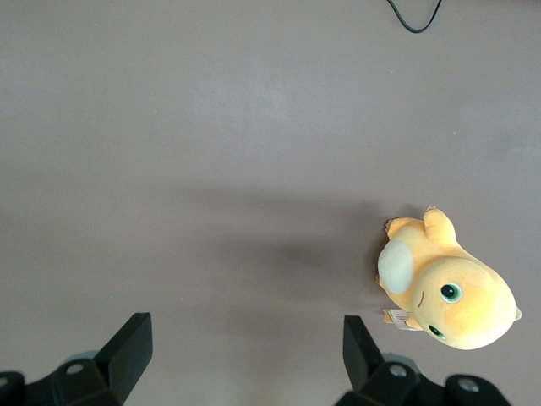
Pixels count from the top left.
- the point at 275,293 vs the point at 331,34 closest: the point at 331,34
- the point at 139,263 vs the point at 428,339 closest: the point at 139,263
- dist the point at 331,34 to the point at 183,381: 0.670 metres
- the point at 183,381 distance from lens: 0.642 metres
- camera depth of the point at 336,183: 0.570 metres
